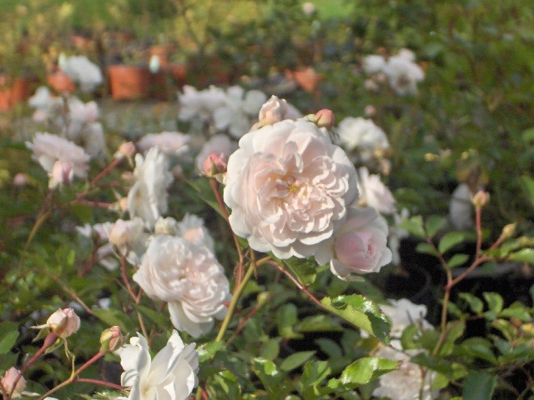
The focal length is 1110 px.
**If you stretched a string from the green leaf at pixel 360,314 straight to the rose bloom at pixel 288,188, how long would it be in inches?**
2.8 in

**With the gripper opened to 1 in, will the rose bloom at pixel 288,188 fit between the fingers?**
no

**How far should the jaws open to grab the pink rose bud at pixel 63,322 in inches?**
0.6 in

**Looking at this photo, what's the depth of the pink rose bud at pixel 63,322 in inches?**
21.8 in

